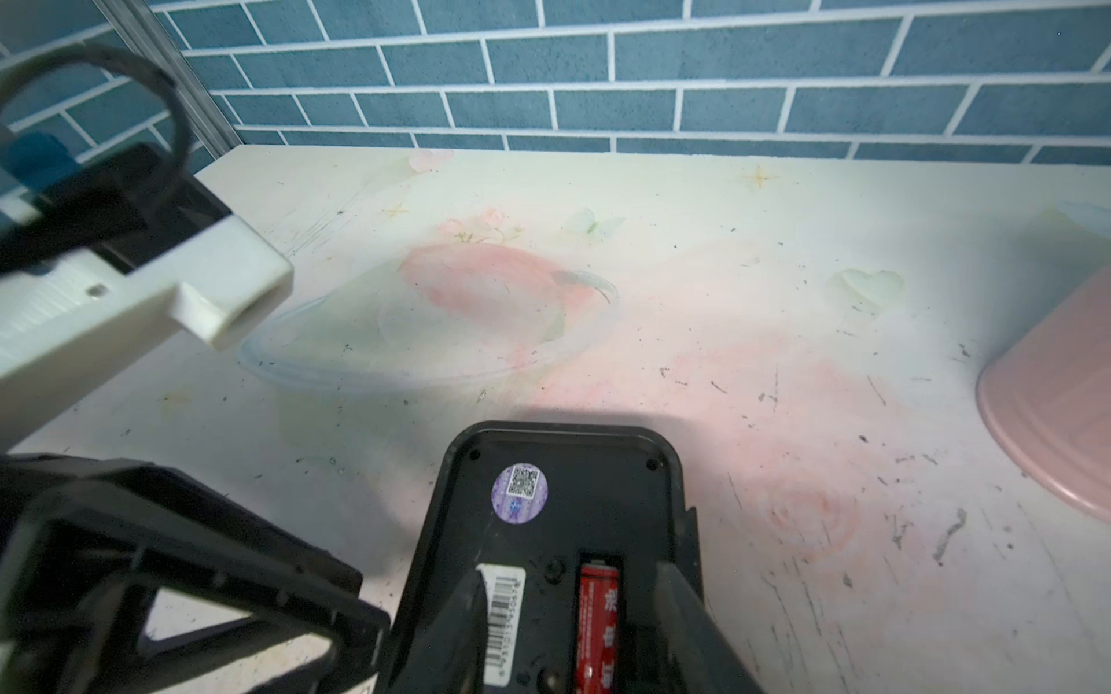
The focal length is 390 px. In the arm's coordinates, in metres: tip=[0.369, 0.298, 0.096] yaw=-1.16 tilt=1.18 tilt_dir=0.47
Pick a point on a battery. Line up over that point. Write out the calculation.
Battery: at (597, 630)
Going straight down, the gripper lands at: (581, 618)
Gap right in the picture ≈ 0.006 m
Gap up in the picture ≈ -0.002 m
Picture right, in the arm's axes = (cos(yaw), sin(yaw)) = (cos(-1.16), sin(-1.16)) = (0.399, -0.917)
Picture up, in the arm's axes = (-sin(yaw), cos(yaw)) = (0.917, 0.399)
Move = gap right * picture right + gap up * picture up = 0.006 * (0.399, -0.917) + (-0.002) * (0.917, 0.399) = (0.001, -0.006) m
Goal = tip + move = (0.369, 0.298) + (0.001, -0.006) = (0.370, 0.292) m
Distance to move = sqrt(0.001^2 + (-0.006)^2) = 0.006 m
Lined up before moving (within 0.02 m)? 0.006 < 0.02, so yes
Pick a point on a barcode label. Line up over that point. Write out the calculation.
Barcode label: at (501, 619)
Going straight down, the gripper lands at: (581, 618)
Gap right in the picture ≈ -0.026 m
Gap up in the picture ≈ 0.000 m
Picture right, in the arm's axes = (cos(yaw), sin(yaw)) = (cos(-1.16), sin(-1.16)) = (0.399, -0.917)
Picture up, in the arm's axes = (-sin(yaw), cos(yaw)) = (0.917, 0.399)
Move = gap right * picture right + gap up * picture up = -0.026 * (0.399, -0.917) + 0.000 * (0.917, 0.399) = (-0.010, 0.024) m
Goal = tip + move = (0.369, 0.298) + (-0.010, 0.024) = (0.359, 0.322) m
Distance to move = sqrt((-0.010)^2 + 0.024^2) = 0.026 m
Lined up before moving (within 0.02 m)? 0.026 >= 0.02, so no
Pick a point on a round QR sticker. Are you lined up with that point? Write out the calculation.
Round QR sticker: at (521, 490)
Going straight down, the gripper lands at: (581, 618)
Gap right in the picture ≈ -0.022 m
Gap up in the picture ≈ 0.041 m
Picture right, in the arm's axes = (cos(yaw), sin(yaw)) = (cos(-1.16), sin(-1.16)) = (0.399, -0.917)
Picture up, in the arm's axes = (-sin(yaw), cos(yaw)) = (0.917, 0.399)
Move = gap right * picture right + gap up * picture up = -0.022 * (0.399, -0.917) + 0.041 * (0.917, 0.399) = (0.029, 0.037) m
Goal = tip + move = (0.369, 0.298) + (0.029, 0.037) = (0.398, 0.335) m
Distance to move = sqrt(0.029^2 + 0.037^2) = 0.047 m
Lined up (within 0.02 m)? 0.047 >= 0.02, so no
